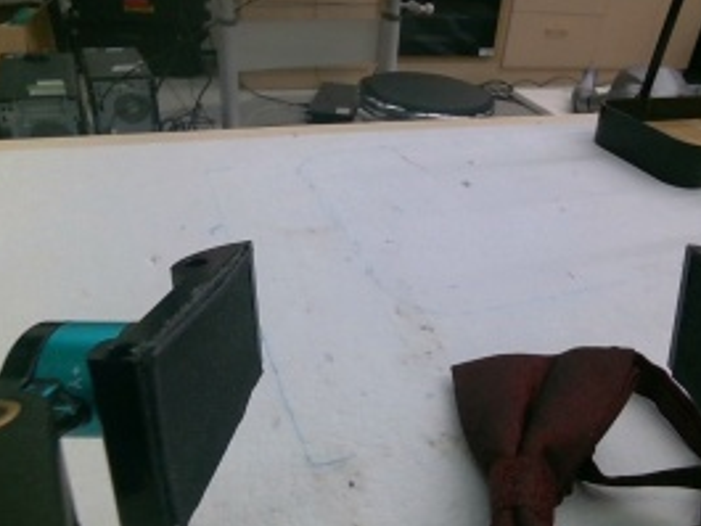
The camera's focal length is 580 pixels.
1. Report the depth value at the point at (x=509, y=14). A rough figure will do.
Roughly 2.7 m from the viewpoint.
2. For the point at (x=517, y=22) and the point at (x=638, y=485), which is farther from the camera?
The point at (x=517, y=22), it's more distant.
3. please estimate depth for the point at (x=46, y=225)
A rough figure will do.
The camera is 0.3 m from the point at (x=46, y=225).
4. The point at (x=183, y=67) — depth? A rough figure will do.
It's 2.6 m away.
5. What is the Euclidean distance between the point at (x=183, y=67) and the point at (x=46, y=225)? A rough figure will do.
Just about 2.6 m.
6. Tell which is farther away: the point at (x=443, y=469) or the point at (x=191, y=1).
My answer is the point at (x=191, y=1).
